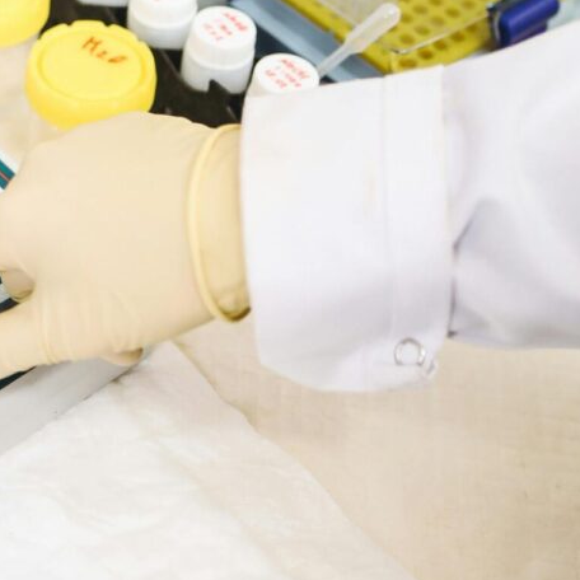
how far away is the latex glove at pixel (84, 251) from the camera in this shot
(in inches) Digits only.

29.4

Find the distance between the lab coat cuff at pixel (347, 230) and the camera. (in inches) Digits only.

28.6

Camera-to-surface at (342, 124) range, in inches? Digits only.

29.0

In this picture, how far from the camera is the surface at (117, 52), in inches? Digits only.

33.5

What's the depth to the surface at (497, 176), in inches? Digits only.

28.2

